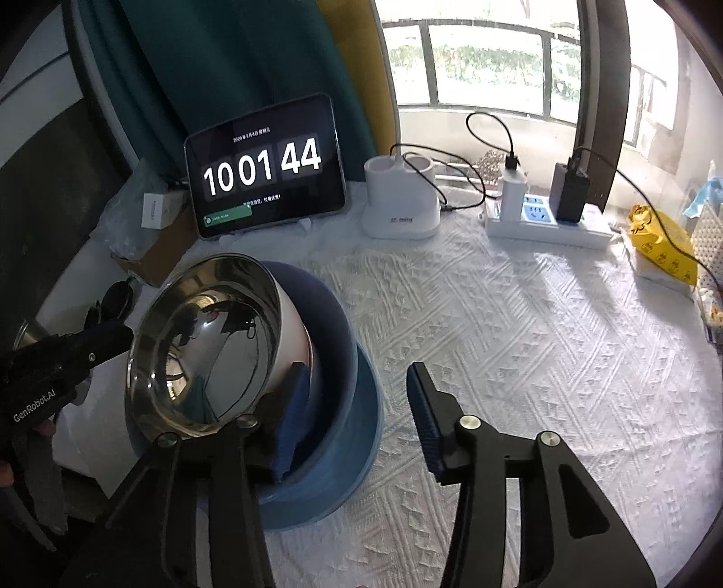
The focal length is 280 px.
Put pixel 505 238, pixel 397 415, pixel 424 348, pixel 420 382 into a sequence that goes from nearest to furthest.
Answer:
pixel 420 382, pixel 397 415, pixel 424 348, pixel 505 238

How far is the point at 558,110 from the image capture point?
111.5 centimetres

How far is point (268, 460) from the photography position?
0.066 metres

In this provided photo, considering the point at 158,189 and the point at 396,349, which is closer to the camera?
the point at 396,349

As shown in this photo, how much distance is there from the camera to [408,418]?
0.205 m

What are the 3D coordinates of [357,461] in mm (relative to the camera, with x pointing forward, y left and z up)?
(167, 0, -114)

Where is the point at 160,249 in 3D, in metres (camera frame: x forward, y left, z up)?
(0.351, 0.305, 0.070)

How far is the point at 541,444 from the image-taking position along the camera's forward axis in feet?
0.204

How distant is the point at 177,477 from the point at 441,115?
6.295 ft

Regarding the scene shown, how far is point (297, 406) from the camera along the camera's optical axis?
9.4cm

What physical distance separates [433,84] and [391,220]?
163.4 cm

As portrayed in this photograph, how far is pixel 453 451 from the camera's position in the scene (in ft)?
0.227

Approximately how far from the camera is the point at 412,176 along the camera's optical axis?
0.314m

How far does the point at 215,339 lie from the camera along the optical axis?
0.151 m

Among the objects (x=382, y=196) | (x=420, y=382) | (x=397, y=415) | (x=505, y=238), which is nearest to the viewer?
(x=420, y=382)

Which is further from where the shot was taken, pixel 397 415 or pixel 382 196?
pixel 382 196

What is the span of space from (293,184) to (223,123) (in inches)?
6.18

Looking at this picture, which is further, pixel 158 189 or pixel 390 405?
pixel 158 189

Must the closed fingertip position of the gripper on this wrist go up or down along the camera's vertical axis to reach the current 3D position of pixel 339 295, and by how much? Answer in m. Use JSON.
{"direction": "up", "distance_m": 0.036}

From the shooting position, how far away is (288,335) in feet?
0.388

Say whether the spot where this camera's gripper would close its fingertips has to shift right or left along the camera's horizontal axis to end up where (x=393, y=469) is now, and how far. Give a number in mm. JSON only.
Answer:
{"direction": "right", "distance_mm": 27}

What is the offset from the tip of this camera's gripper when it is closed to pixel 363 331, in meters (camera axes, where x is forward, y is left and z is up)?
(0.135, -0.005, 0.001)

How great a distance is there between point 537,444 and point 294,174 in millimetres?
389

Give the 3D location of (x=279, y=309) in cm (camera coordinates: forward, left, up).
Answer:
(12.2, 3.5, -0.6)

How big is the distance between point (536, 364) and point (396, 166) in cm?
27.5

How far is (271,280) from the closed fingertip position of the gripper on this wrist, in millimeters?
61

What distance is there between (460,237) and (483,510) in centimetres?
31.7
